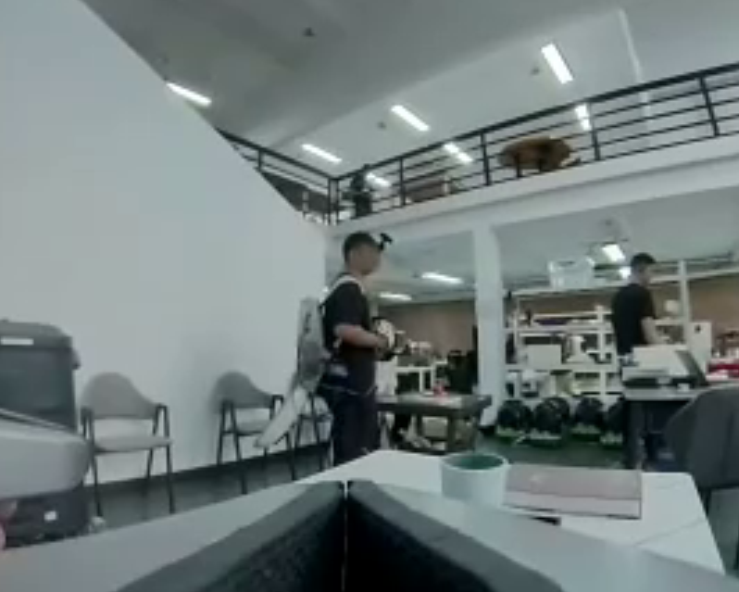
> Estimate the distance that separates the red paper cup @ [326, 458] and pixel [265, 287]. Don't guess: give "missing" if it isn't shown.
missing
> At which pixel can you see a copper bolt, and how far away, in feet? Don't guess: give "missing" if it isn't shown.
missing
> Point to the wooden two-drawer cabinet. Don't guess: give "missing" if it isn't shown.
missing
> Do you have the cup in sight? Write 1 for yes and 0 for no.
1
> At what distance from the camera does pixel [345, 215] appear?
20.1 feet
